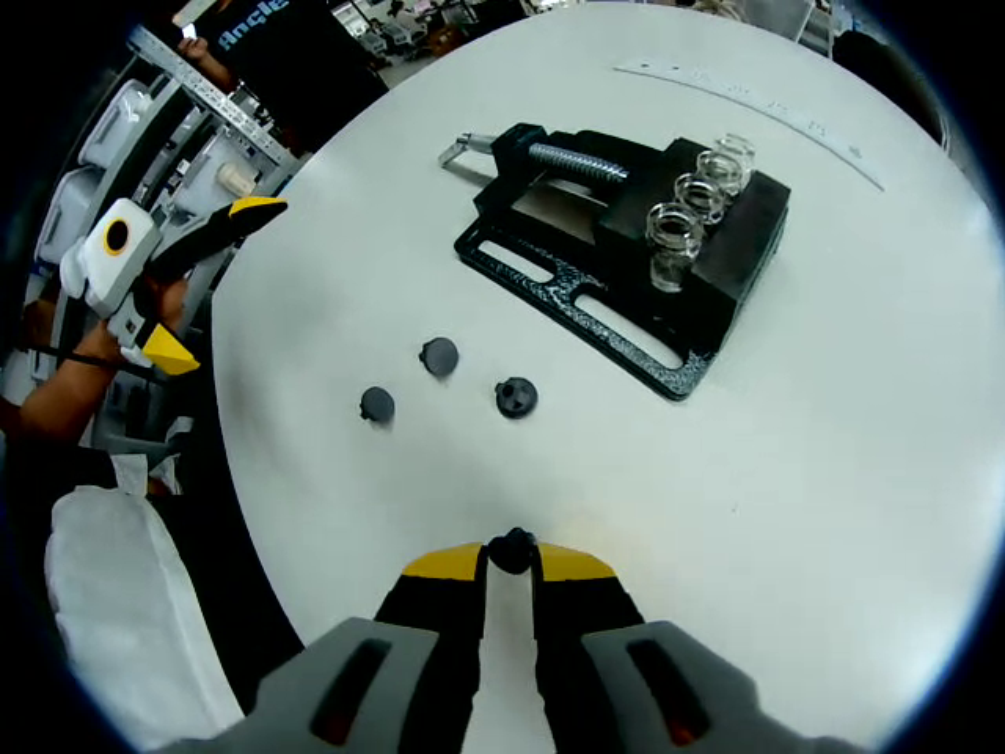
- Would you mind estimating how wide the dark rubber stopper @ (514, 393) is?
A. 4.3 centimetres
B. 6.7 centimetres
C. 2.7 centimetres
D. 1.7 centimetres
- D
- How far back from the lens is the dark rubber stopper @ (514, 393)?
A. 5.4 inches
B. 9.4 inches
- A
